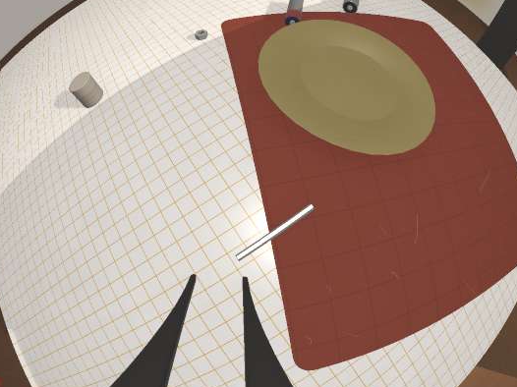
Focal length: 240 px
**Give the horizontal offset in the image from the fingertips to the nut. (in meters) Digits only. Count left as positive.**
0.029

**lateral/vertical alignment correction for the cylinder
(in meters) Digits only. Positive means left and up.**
[0.143, 0.151]

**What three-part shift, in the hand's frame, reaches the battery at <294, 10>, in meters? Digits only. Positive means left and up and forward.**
[-0.077, 0.248, 0.122]

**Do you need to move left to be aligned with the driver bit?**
nope

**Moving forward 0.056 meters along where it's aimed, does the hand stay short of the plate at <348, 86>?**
yep

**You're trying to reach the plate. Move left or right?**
right

